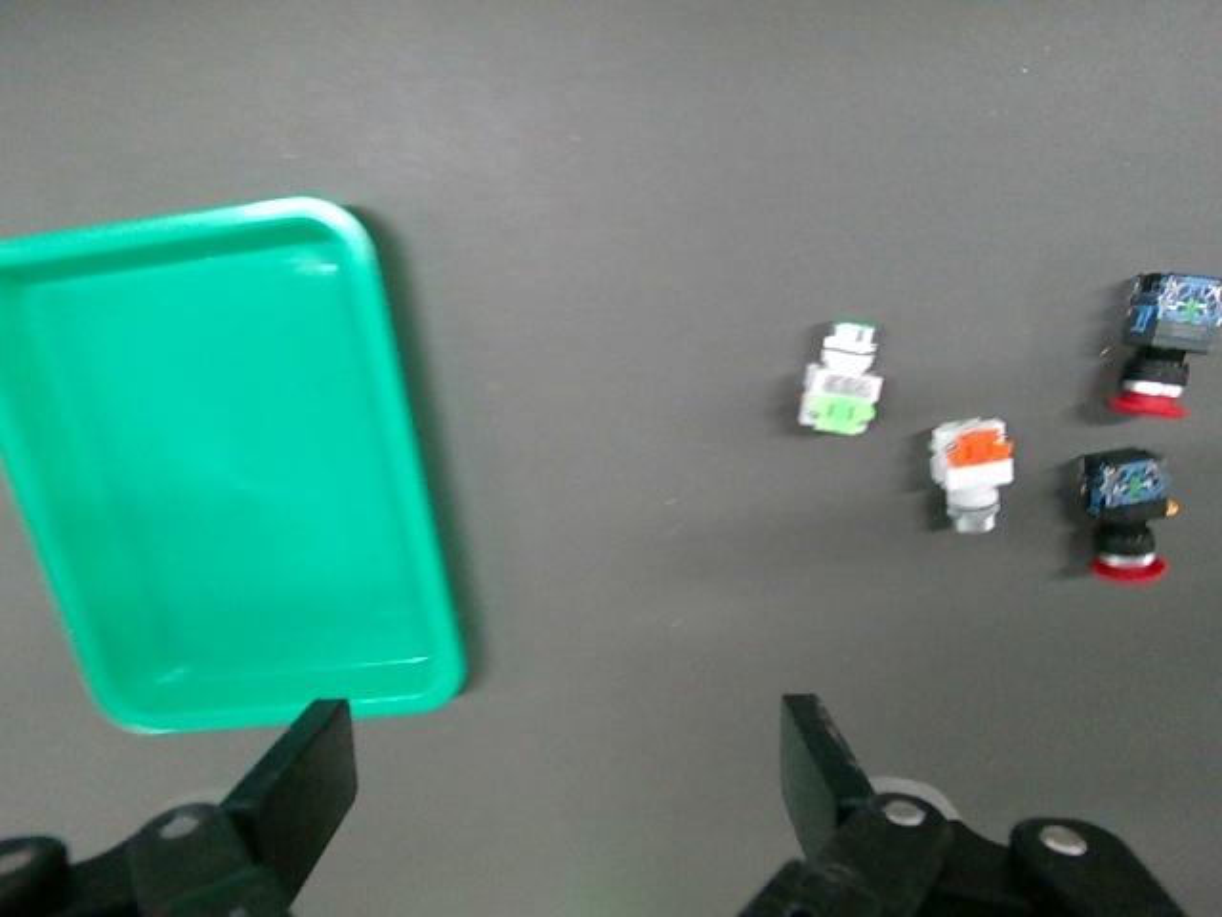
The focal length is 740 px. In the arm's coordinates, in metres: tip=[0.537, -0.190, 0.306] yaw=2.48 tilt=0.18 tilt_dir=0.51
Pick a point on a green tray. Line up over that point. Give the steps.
Green tray: at (210, 444)
Spot straight below the gripper: (635, 441)
Error right in the image ≈ -0.277 m
Error up in the image ≈ -0.001 m
Image right, in the arm's axes = (cos(yaw), sin(yaw)) = (cos(2.48), sin(2.48)) = (-0.789, 0.614)
Image up, in the arm's axes = (-sin(yaw), cos(yaw)) = (-0.614, -0.789)
Move = error right * image right + error up * image up = -0.277 * (-0.789, 0.614) + (-0.001) * (-0.614, -0.789) = (0.219, -0.169) m
Target = tip + move = (0.537, -0.190) + (0.219, -0.169) = (0.756, -0.359) m
Distance to move = sqrt(0.219^2 + (-0.169)^2) = 0.277 m
Already lined up (within 0.02 m)? 0.277 >= 0.02, so no
